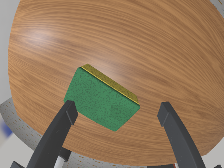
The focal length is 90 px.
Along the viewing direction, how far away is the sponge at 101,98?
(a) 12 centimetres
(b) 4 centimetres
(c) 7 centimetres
a

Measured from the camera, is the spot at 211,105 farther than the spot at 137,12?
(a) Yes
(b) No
a

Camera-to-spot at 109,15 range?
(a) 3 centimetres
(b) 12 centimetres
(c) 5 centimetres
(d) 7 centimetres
b

